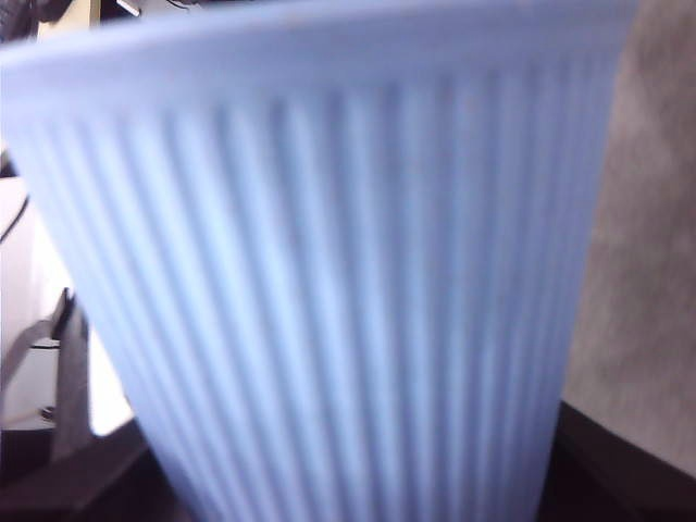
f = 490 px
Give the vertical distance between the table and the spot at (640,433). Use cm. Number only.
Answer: 0.0
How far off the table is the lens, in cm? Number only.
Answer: 22.9
